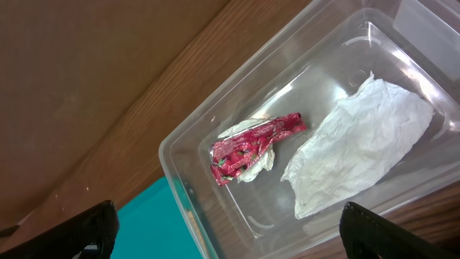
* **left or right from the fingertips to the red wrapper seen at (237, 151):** Right.
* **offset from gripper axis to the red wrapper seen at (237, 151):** Right by 0.01 m / down by 0.09 m.
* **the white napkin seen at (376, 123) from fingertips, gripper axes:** Right by 0.17 m / down by 0.03 m / forward by 0.17 m.
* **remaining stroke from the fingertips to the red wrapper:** 0.20 m.
